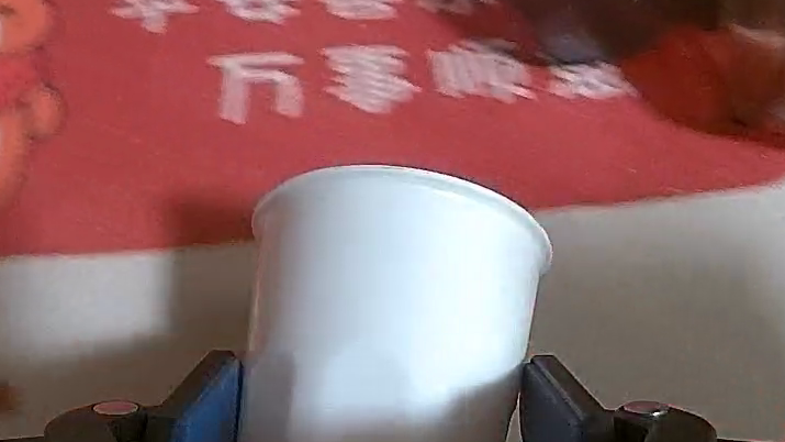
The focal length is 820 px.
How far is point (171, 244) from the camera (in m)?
0.21
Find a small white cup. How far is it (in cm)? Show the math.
Position in the image: (392, 277)
Endpoints: (250, 333), (517, 374)
Apparent size = sqrt((517 - 250)^2 + (374 - 333)^2) = 270 px
Real size: about 4.6 cm
Depth = focal length * real size / apparent size = 820 * 4.6 / 270 = 14.0 cm
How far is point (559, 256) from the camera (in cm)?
21.6
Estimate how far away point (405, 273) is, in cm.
13.2
